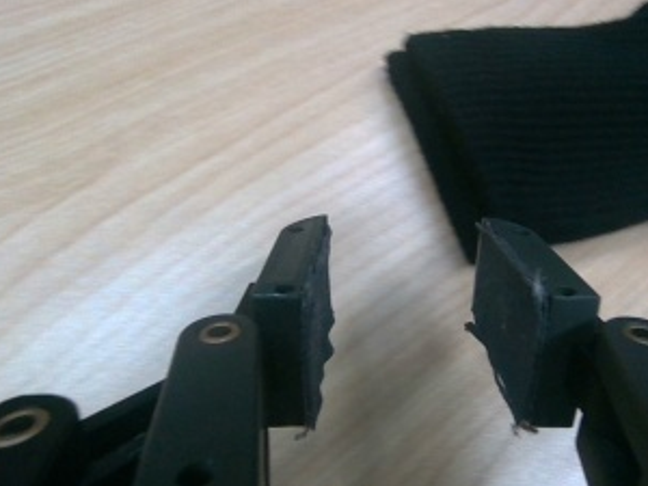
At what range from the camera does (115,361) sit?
120 mm

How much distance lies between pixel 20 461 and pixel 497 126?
0.13 metres

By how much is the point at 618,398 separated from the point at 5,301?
139mm

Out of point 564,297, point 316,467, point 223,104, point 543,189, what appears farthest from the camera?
point 223,104

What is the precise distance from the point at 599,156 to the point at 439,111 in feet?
0.16

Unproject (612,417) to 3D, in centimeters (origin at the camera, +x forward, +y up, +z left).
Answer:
(6.1, -2.4, -3.9)

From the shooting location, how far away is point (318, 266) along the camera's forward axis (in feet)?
0.28

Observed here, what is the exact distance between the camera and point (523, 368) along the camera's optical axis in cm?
7.5

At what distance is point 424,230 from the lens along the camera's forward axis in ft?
0.43

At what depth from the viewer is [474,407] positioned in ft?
0.36

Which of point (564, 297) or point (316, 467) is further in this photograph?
point (316, 467)

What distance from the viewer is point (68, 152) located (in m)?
0.15

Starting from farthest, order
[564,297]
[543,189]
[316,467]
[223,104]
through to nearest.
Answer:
[223,104]
[543,189]
[316,467]
[564,297]

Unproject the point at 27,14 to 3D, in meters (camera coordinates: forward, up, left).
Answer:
(0.171, 0.080, 0.103)

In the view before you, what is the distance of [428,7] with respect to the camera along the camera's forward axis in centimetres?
16.8

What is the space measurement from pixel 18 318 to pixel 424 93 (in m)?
0.13

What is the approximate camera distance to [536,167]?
0.13 meters

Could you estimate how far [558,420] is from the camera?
7.4 cm

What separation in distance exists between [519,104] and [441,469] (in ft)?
0.34

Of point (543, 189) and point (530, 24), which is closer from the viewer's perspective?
point (543, 189)

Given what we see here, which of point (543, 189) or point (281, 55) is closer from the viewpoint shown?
point (543, 189)

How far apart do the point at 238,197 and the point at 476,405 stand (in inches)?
3.34

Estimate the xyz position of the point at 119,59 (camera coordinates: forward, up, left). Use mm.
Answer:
(161, 61, 67)
